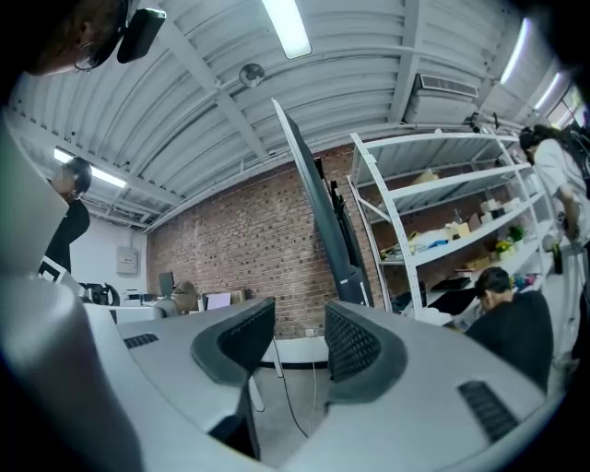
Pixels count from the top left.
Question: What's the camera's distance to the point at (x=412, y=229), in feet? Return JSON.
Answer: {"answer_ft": 3.7}

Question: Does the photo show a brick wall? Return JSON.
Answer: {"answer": true}

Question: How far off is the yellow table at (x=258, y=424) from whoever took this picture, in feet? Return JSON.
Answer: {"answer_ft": null}

